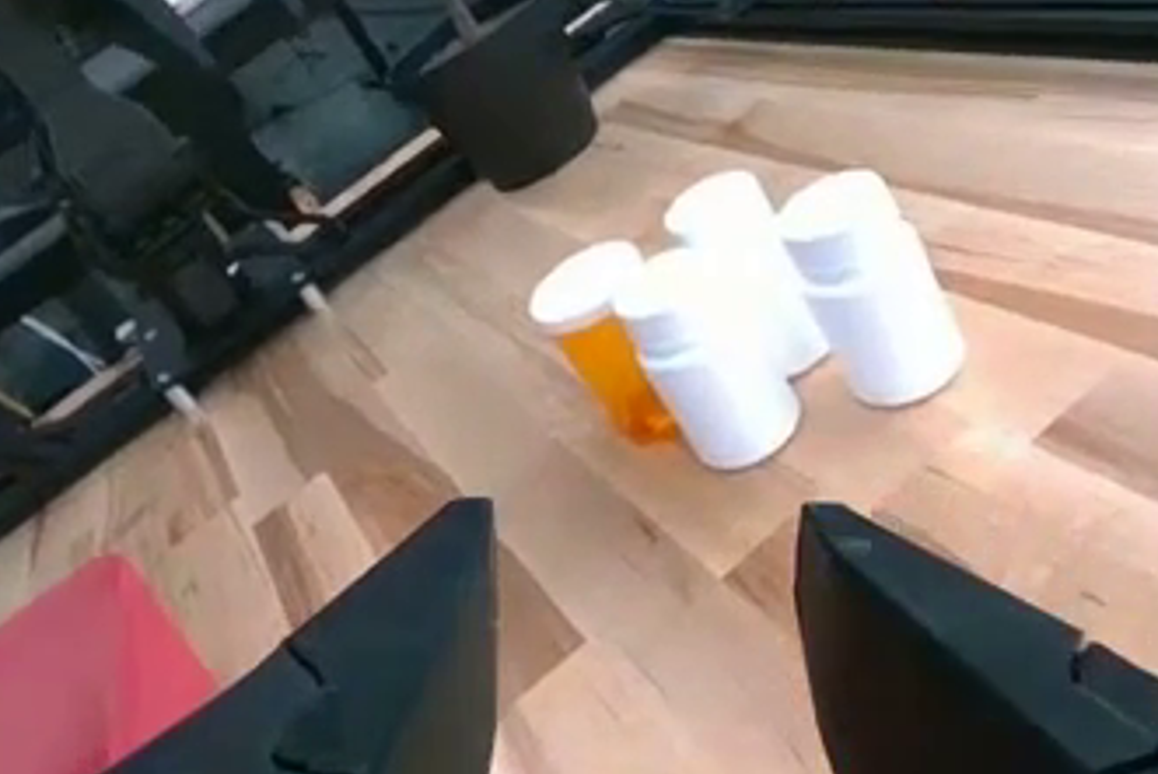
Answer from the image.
(1) Before I do anything, I need to know how wide the white bottle at (711, 369) is. Use mm. No need to be exact. Say it as you would aloud.
Solution: thirty-four millimetres
(2) What's the real length of the white bottle at (711, 369), longest dimension? Use mm. No need to be exact. Say it as you would aloud.
Solution: seventy-seven millimetres
